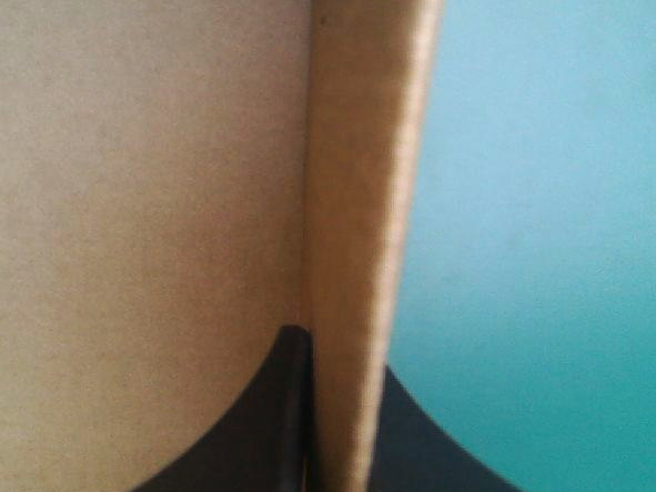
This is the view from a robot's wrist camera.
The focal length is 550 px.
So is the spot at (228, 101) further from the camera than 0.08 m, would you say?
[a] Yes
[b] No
a
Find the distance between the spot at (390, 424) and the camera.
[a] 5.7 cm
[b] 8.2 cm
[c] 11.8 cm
b
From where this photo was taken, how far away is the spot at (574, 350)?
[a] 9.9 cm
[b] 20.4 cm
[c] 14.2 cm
b
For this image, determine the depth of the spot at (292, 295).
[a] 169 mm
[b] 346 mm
a
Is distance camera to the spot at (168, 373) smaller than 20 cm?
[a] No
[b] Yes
b
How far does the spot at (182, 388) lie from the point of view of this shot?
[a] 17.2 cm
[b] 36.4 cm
a
